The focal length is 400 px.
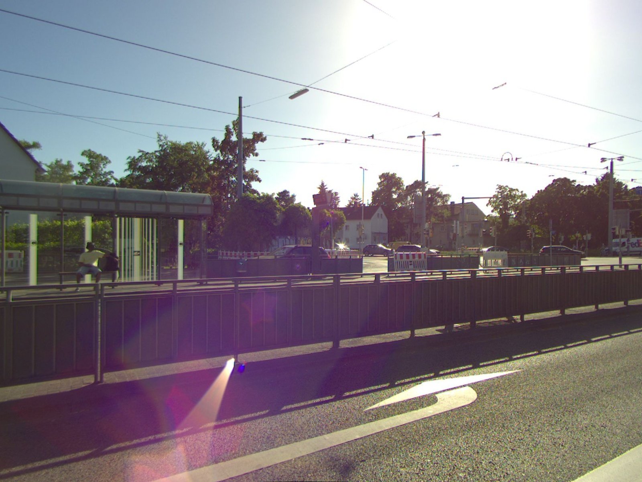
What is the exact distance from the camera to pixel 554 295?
8.29 m

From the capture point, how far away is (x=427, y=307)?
20.8ft

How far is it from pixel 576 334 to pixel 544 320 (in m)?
0.73

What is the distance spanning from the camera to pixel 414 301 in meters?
6.21

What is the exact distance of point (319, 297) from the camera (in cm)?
525

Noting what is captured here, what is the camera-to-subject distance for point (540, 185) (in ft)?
246

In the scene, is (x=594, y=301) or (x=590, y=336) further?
(x=594, y=301)

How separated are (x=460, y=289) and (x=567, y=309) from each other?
3.45 m

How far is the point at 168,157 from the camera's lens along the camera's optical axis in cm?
4808

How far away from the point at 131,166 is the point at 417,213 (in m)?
35.7

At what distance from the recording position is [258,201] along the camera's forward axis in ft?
80.7

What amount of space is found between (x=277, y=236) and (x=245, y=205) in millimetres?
3303

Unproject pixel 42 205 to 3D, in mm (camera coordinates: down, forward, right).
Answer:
(-983, 11313, -8121)

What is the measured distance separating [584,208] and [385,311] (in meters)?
76.2

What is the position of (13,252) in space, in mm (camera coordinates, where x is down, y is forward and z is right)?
(506, 18395, -14624)

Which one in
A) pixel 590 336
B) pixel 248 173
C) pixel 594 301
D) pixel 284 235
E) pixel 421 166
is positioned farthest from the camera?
pixel 421 166

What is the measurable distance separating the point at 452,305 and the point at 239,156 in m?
20.5

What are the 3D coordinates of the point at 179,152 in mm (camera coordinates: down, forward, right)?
(-10693, 49275, -17858)

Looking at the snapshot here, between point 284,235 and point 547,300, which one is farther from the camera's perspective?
point 284,235

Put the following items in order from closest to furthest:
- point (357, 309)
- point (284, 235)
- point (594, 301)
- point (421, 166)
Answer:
point (357, 309), point (594, 301), point (284, 235), point (421, 166)

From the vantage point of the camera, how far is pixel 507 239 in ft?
261

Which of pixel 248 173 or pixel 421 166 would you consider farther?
pixel 421 166

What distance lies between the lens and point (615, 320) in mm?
7963
